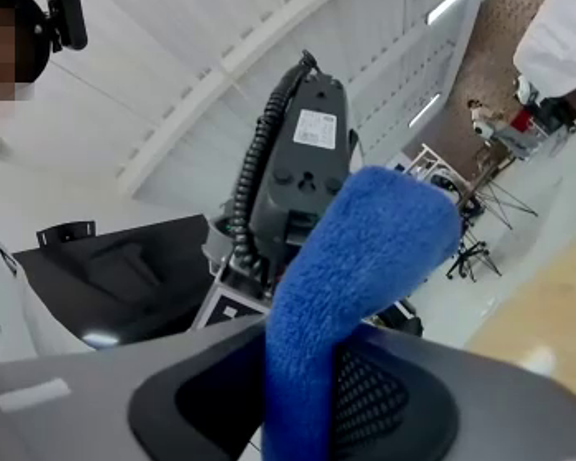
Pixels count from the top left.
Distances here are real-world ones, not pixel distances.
The estimated distance from the spot at pixel [103, 240] to the spot at pixel [220, 167] is 214 cm.
Comparing the spot at pixel [238, 116] with the spot at pixel [481, 159], the nearer to the camera is the spot at pixel [238, 116].
The scene depth at the spot at pixel [231, 111] is 229 cm.
The depth of the spot at pixel [220, 167] exceeds that of the spot at pixel [103, 240] by 198 cm.
The spot at pixel [254, 90] sits 222 cm from the camera.
From the lens, the spot at pixel [207, 199] is about 323 cm away.
